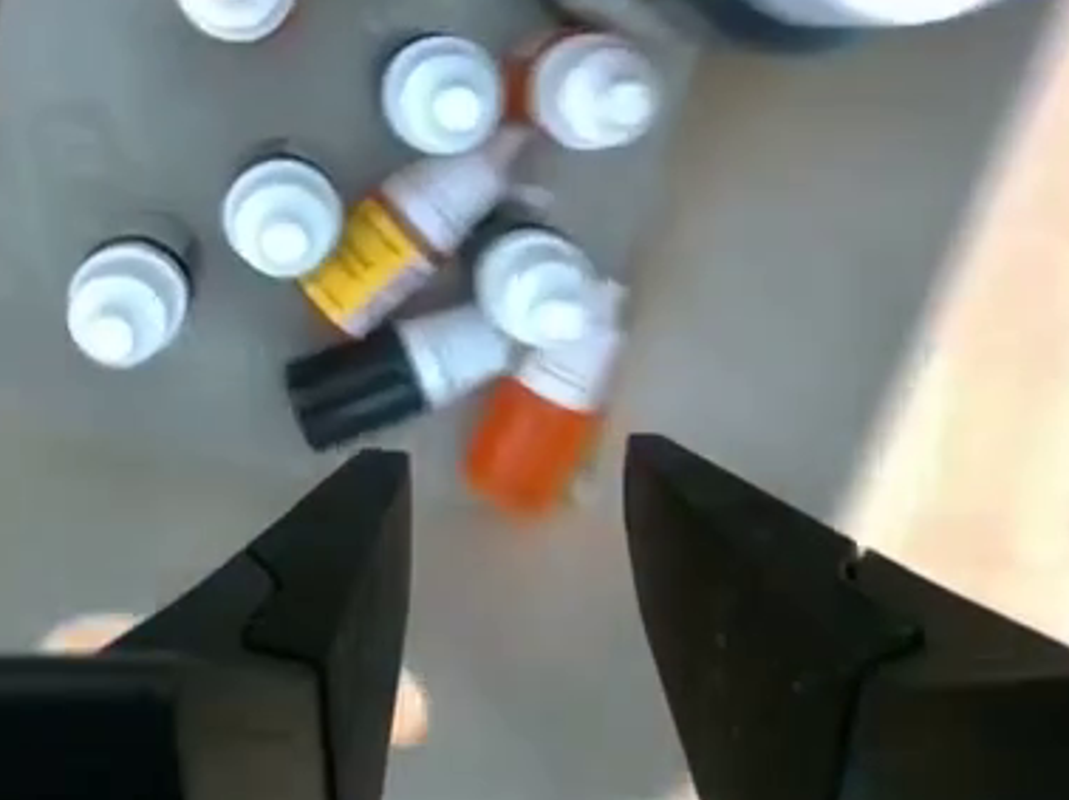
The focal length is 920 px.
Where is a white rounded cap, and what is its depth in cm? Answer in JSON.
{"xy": [278, 210], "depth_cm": 13.5}
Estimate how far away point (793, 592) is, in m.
0.068
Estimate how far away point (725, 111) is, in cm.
16.3
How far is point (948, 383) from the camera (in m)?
0.209
